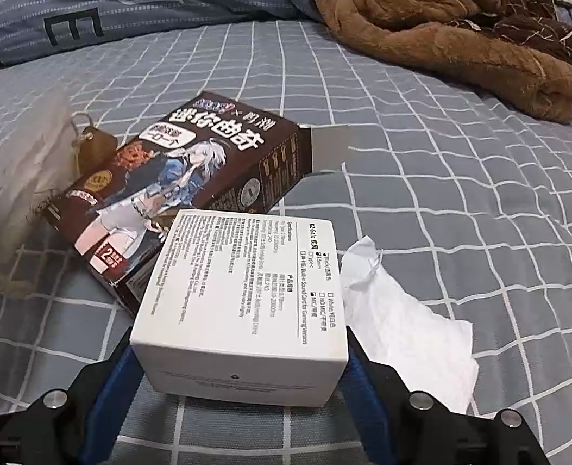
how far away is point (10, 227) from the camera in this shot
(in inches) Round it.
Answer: 5 in.
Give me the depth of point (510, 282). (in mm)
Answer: 193 mm.
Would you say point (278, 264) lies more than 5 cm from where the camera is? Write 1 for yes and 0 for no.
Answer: 1
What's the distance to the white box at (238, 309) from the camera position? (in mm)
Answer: 105 mm.
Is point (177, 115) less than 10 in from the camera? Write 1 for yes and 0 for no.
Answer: 1
